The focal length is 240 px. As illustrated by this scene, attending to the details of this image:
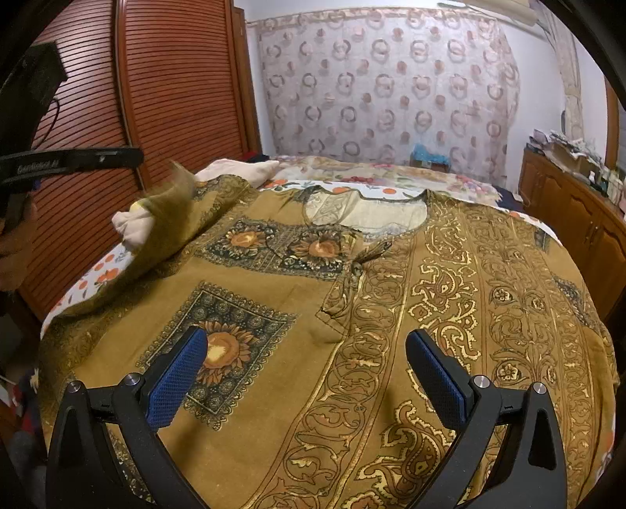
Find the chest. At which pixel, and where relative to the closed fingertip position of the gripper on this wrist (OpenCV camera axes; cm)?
(358, 266), offset (4.3, -3.0, 7.6)

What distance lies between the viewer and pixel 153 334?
0.563 feet

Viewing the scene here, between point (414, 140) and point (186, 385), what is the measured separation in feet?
7.09

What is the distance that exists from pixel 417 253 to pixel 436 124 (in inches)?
77.60

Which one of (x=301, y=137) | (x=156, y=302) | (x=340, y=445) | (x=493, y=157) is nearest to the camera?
(x=340, y=445)

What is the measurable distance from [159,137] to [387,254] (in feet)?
3.27

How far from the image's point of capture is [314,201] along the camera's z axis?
13.25 inches

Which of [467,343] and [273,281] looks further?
[273,281]

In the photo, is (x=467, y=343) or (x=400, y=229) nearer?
(x=467, y=343)

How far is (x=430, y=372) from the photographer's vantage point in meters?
0.08

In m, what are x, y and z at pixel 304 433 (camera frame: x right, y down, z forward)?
(-0.001, 0.094, 0.106)

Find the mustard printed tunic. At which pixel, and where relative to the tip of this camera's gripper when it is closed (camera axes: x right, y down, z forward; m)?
(352,313), offset (0.032, 0.003, 0.040)

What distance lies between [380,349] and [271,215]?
22.8 cm

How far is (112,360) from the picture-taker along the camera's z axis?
0.15 m

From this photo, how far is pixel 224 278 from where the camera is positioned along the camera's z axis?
8.54 inches

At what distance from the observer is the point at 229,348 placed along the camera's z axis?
160mm

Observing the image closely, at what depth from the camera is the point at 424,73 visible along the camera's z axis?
131.9 centimetres

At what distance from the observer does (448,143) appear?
62.04 inches

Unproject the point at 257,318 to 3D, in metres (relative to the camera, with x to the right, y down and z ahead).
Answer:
(-0.038, 0.046, 0.179)
